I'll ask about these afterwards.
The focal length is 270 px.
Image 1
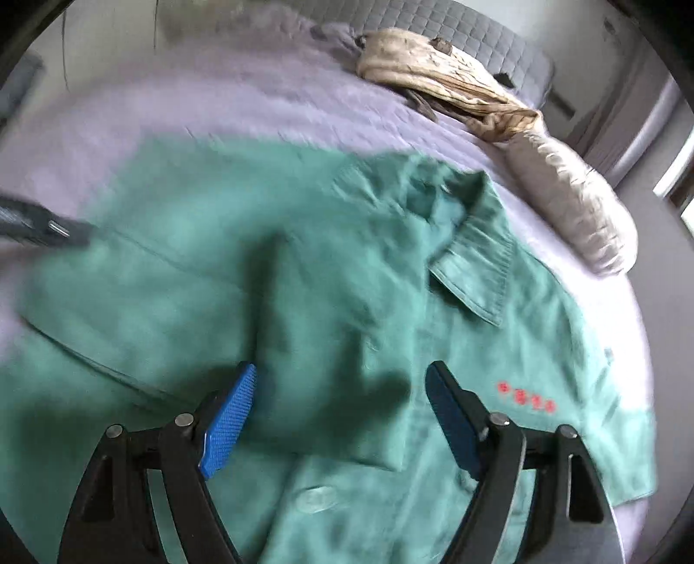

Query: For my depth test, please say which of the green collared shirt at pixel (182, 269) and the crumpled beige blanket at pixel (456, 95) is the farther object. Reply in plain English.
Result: The crumpled beige blanket is the farther one.
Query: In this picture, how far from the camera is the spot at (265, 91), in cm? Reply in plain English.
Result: I'd estimate 28.9 cm.
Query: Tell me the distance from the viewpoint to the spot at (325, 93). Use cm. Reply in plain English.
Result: It's 32.2 cm away.
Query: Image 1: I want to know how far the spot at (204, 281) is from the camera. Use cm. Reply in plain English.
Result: The camera is 13.7 cm from the spot at (204, 281).
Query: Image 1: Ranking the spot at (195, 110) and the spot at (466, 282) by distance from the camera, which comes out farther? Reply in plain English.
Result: The spot at (195, 110) is further away.
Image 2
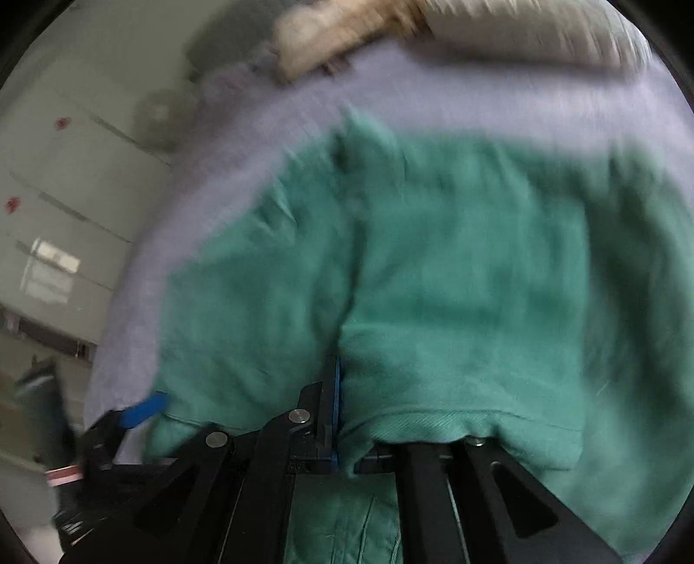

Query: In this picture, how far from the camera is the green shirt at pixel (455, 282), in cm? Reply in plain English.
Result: It's 13.3 cm away.
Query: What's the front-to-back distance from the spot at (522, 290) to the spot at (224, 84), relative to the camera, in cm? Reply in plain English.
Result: About 71.0 cm.
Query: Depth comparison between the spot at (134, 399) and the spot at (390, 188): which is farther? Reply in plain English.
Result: The spot at (134, 399) is deeper.
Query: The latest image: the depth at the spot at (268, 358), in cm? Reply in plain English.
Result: Estimated at 19.2 cm.
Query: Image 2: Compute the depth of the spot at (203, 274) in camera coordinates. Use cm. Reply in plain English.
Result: The spot at (203, 274) sits about 30.6 cm away.
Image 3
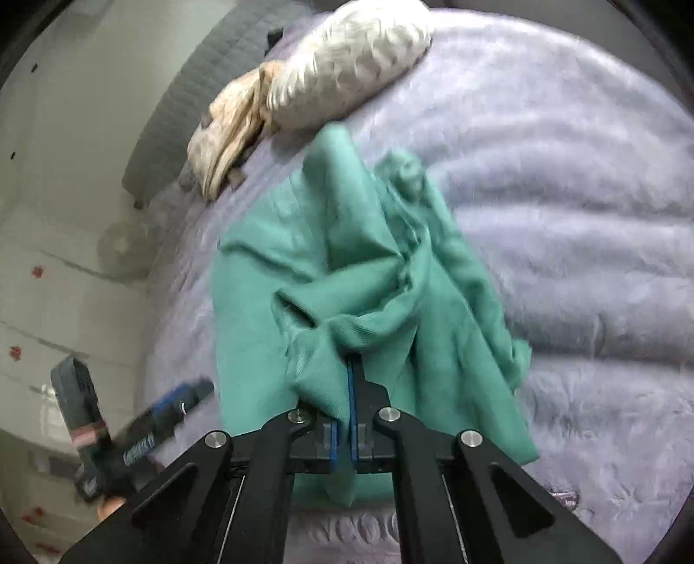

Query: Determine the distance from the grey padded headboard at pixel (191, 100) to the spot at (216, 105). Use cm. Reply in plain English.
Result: 72.7 cm
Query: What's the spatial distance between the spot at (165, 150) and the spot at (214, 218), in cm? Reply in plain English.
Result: roughly 107.1 cm
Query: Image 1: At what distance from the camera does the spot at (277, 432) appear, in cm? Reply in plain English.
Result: Close to 9.9 cm.
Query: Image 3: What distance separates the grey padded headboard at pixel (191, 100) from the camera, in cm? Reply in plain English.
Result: It's 92.5 cm away.
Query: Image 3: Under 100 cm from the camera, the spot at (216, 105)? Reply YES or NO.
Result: YES
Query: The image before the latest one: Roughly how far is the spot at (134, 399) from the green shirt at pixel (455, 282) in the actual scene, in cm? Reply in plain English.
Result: Roughly 51.9 cm in a straight line.
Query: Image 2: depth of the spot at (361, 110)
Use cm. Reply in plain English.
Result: Roughly 27.9 cm.
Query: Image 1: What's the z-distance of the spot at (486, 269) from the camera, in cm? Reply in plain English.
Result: Roughly 18.4 cm.
